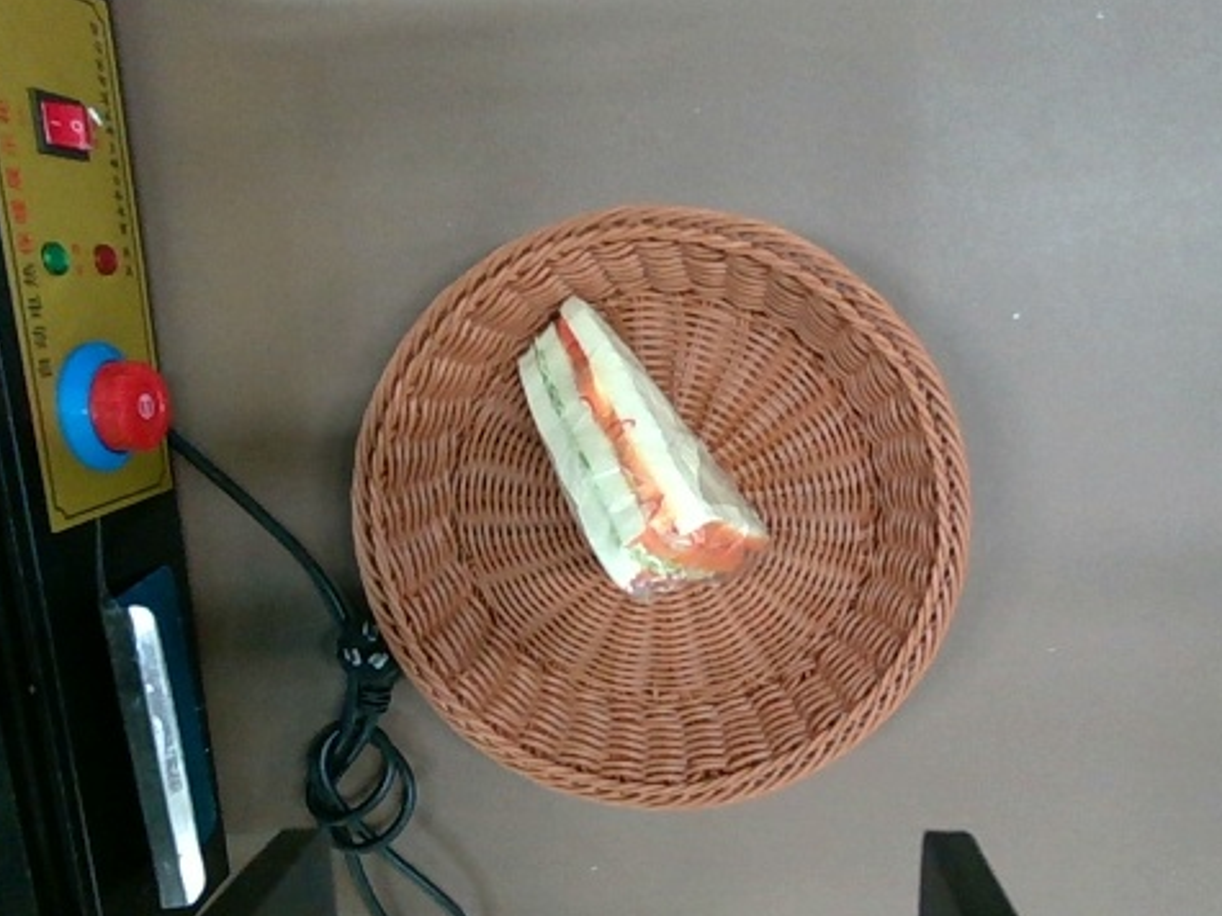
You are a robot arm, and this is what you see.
the reddish-brown wicker basket span across (mm): 291
the sandwich depth (mm): 416
farther target (the red button, the reddish-brown wicker basket): reddish-brown wicker basket
